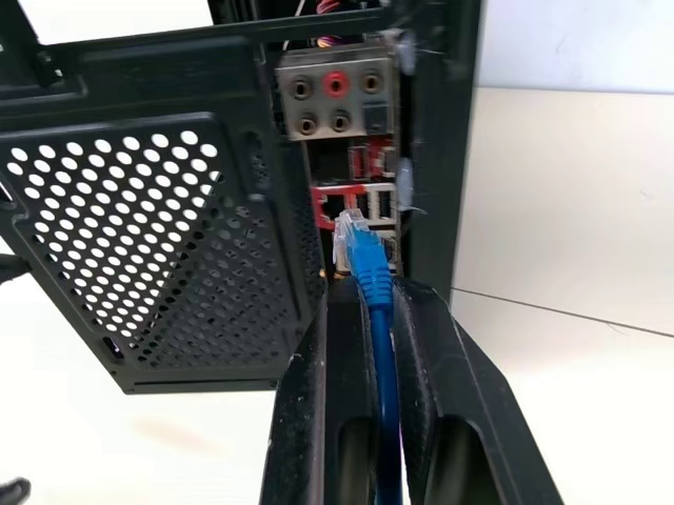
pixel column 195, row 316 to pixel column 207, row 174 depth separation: 5.2 centimetres
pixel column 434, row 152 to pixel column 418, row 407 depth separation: 7.6 centimetres
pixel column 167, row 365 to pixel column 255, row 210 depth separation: 6.6 centimetres
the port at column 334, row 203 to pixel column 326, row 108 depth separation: 2.5 centimetres
